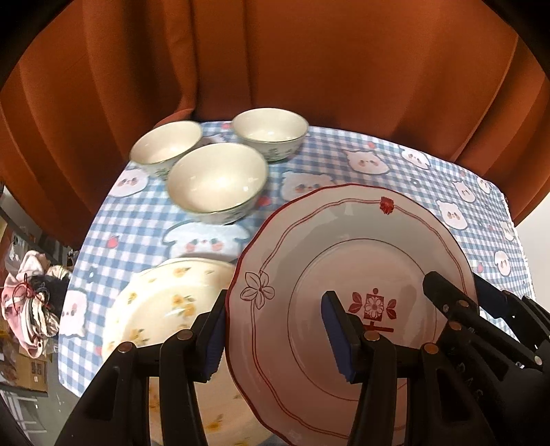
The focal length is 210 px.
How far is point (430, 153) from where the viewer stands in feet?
1.449

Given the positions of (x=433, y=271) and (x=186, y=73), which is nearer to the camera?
(x=433, y=271)

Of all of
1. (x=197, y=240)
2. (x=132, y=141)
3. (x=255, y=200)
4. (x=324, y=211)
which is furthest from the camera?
(x=132, y=141)

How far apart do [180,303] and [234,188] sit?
0.162 m

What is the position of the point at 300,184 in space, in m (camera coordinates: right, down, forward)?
(0.037, -0.089, 0.331)

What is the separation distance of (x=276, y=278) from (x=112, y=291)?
0.804 feet

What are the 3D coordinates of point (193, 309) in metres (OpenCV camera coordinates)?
(-0.087, 0.072, 0.199)

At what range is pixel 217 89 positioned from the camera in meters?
0.334

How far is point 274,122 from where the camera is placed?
0.340 metres

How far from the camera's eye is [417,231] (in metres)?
0.135

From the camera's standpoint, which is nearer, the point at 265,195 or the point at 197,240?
the point at 197,240

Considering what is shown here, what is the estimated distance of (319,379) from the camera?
104 millimetres

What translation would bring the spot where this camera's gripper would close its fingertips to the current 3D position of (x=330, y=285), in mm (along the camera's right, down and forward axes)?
(35, -5, 3)

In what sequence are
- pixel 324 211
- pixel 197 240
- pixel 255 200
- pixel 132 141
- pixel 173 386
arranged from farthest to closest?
pixel 132 141
pixel 197 240
pixel 255 200
pixel 324 211
pixel 173 386

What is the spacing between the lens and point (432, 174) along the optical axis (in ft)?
1.328

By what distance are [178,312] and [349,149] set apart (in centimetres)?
42.5

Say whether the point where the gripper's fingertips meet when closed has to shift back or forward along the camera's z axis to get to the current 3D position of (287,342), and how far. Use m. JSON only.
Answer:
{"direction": "back", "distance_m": 0.019}

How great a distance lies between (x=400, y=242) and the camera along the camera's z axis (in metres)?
0.141

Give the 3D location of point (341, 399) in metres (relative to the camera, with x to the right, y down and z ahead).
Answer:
(0.038, 0.095, 0.095)

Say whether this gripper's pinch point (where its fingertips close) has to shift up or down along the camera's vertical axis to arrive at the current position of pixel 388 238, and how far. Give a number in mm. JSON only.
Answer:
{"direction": "up", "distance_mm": 36}

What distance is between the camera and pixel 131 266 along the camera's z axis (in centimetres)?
23.7

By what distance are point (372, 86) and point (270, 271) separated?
0.449 m

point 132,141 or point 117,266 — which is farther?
point 132,141

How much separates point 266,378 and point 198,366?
0.137ft

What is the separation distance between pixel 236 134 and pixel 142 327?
0.280m

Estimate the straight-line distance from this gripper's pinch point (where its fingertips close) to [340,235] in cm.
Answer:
5.9

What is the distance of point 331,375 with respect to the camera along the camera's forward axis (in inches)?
4.17
